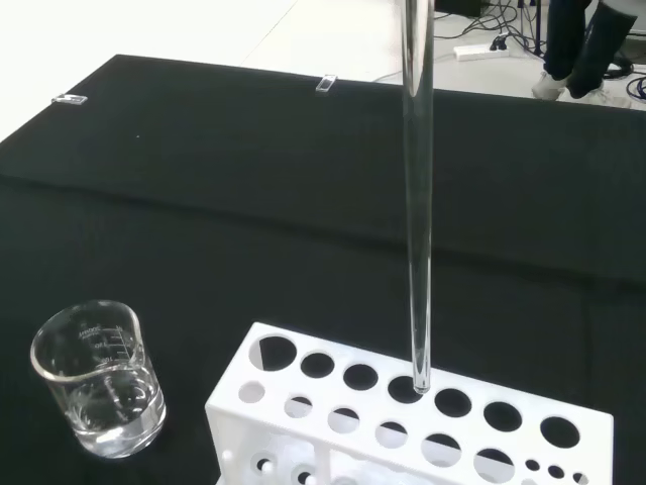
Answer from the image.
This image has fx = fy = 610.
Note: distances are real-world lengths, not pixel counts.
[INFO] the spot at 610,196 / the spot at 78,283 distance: 55 centimeters
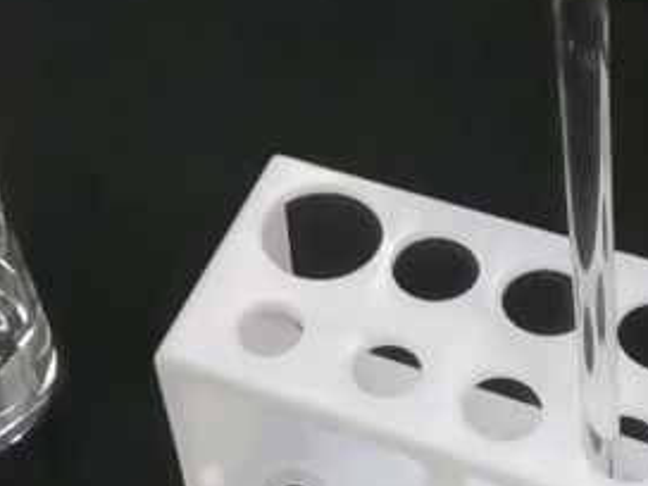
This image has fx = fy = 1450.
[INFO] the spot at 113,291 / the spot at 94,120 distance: 8 centimeters
